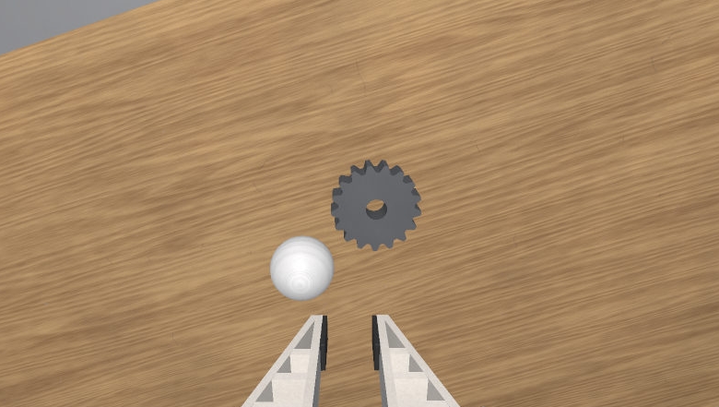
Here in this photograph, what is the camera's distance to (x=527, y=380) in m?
0.323

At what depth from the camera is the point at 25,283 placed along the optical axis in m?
0.267

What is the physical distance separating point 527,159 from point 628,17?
3.81 inches

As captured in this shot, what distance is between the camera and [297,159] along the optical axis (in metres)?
0.249

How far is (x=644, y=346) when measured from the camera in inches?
12.52

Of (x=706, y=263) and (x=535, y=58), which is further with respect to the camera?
(x=706, y=263)

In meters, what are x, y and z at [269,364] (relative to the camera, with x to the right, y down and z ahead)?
(-0.070, 0.123, 0.302)

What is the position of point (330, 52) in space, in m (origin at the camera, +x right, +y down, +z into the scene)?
(-0.017, -0.089, 0.229)

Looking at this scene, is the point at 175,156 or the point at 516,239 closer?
the point at 175,156

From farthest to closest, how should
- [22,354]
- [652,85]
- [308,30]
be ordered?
[22,354] → [652,85] → [308,30]

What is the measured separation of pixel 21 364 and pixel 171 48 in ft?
0.859

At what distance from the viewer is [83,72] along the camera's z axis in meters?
0.224

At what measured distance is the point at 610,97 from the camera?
0.248m

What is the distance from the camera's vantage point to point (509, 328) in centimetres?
30.4

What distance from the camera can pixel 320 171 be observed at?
253mm

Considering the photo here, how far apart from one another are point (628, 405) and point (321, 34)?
384 mm

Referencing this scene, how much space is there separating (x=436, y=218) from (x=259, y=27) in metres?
0.163
